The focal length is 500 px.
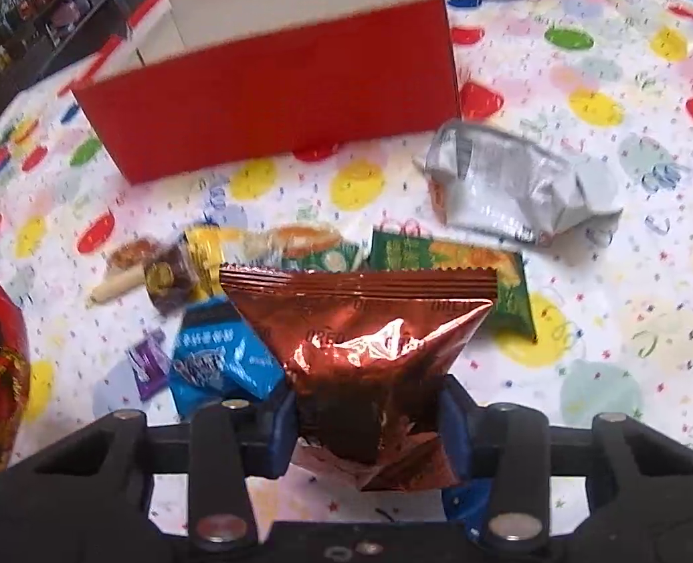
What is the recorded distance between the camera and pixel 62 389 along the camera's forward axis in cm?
28.5

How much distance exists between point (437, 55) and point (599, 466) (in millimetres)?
279

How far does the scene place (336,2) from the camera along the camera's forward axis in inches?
17.78

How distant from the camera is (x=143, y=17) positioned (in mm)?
402

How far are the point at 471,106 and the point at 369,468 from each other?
0.30 metres

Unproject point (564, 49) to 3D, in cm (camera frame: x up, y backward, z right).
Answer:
(20.6, -37.9, 19.3)

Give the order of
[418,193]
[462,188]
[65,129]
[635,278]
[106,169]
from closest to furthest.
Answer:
[635,278], [462,188], [418,193], [106,169], [65,129]

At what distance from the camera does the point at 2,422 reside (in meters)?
0.18

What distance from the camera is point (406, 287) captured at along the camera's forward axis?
12.9cm

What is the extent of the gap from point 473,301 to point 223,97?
265 mm

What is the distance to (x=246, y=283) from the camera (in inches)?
5.43

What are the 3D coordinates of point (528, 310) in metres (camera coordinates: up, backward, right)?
(-0.015, -0.237, 0.090)

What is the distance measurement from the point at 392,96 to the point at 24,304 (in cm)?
32.8

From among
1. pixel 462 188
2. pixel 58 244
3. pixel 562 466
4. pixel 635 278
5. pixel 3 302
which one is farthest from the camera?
pixel 58 244

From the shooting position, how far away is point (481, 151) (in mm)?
280

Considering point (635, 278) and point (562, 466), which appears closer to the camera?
point (562, 466)

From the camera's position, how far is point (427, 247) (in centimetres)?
24.6

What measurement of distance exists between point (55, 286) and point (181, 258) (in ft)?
0.47

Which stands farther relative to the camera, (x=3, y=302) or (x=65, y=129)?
(x=65, y=129)

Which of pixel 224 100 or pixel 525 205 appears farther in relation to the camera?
pixel 224 100

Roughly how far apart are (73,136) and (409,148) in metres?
0.40

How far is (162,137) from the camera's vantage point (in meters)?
0.35

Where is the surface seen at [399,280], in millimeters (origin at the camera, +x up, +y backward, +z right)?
(0, -130, 14)
